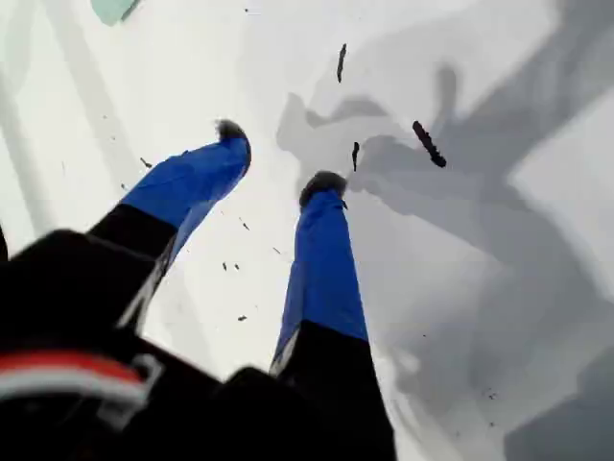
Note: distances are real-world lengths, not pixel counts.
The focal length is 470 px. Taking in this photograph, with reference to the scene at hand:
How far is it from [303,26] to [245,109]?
0.045m

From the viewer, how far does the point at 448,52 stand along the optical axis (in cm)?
13.3

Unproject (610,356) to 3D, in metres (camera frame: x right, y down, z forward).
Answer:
(0.083, 0.034, 0.128)

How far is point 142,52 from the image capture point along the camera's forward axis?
241 millimetres

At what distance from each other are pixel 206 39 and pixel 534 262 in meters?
0.156

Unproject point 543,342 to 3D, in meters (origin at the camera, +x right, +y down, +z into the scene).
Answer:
(0.070, 0.033, 0.140)

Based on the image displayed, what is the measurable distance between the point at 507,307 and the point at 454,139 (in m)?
0.053

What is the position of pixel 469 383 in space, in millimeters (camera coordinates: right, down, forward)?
(56, 52, 160)

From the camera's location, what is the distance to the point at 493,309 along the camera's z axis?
147 mm

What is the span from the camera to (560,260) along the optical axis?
130 millimetres

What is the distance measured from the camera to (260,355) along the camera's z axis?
23.4 cm

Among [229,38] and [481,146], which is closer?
[481,146]

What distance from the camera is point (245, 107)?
196mm

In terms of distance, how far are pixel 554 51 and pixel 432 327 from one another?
92mm

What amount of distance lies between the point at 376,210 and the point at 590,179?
0.214 feet

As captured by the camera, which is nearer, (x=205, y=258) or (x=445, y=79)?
(x=445, y=79)

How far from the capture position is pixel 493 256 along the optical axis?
0.465 ft

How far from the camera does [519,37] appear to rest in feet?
0.394

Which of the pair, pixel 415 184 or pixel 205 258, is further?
pixel 205 258

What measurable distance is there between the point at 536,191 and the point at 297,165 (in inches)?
3.42

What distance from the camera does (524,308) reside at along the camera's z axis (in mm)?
140
